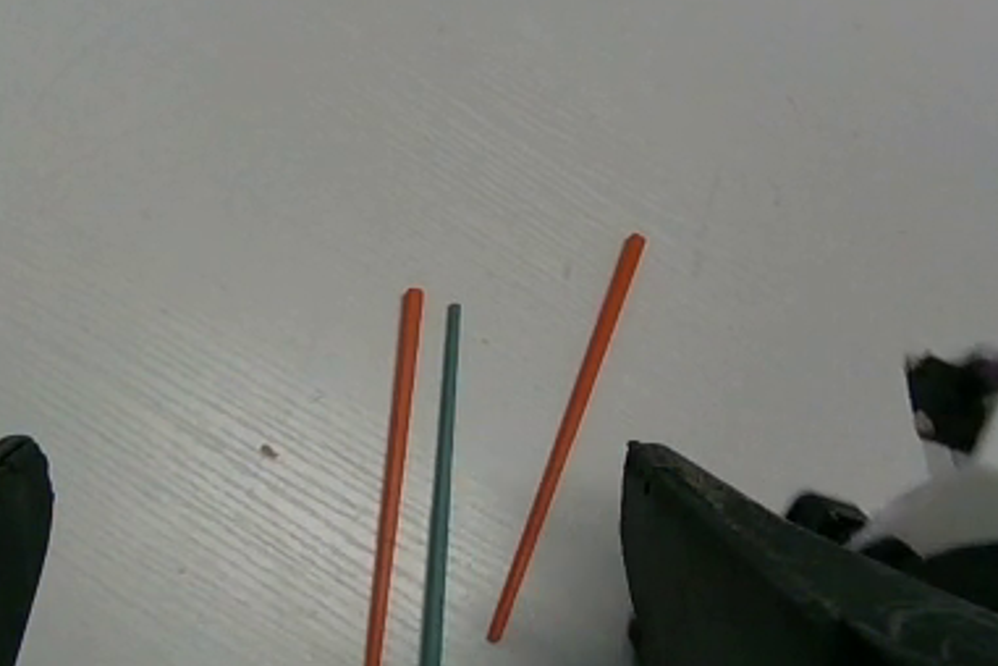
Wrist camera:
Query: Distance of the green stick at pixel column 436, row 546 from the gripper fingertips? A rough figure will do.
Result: Approximately 10 inches.
